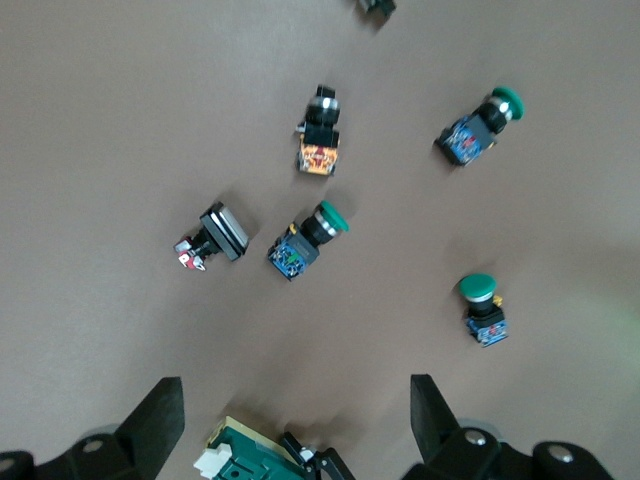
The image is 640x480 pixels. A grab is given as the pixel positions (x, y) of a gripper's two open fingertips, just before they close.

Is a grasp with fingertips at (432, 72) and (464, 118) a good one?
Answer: No

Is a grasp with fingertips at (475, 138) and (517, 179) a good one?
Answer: No

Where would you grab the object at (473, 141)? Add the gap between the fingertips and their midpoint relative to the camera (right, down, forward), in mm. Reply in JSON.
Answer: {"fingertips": [[459, 103], [490, 151]], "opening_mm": 60, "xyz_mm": [152, -113, 383]}

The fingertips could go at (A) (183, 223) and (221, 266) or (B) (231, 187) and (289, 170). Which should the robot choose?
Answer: A

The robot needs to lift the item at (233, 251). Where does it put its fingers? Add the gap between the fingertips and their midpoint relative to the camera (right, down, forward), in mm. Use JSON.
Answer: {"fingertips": [[192, 209], [227, 263]], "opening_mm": 62, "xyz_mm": [-106, -4, 368]}

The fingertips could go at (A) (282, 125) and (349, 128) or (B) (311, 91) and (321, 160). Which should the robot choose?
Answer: A

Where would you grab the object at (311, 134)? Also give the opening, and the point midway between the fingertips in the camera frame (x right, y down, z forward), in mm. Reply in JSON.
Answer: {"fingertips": [[284, 128], [345, 133]], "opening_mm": 57, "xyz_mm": [-6, -103, 360]}

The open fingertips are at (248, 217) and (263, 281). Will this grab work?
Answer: No

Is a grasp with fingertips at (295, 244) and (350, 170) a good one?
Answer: No

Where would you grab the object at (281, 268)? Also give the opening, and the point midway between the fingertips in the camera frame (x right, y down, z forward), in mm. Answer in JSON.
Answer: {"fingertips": [[283, 214], [324, 255]], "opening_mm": 59, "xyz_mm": [-18, -6, 384]}

